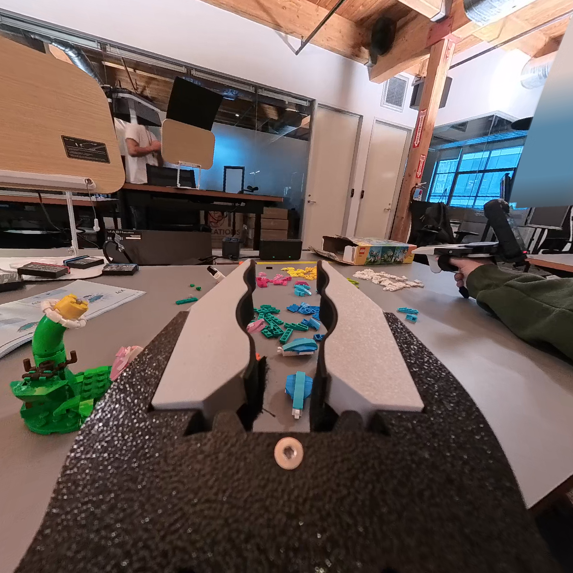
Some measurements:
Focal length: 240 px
Along the camera's viewing axis, point (407,245) is 81.3 cm out.
Straight-line distance, point (79,104) to point (407,245): 90.8 cm.
Point (79,104) has a depth from the camera of 46.5 cm.
The scene depth at point (159,100) is 341.5 cm.
Measured from the camera, point (260,419) is 18.7 cm away.
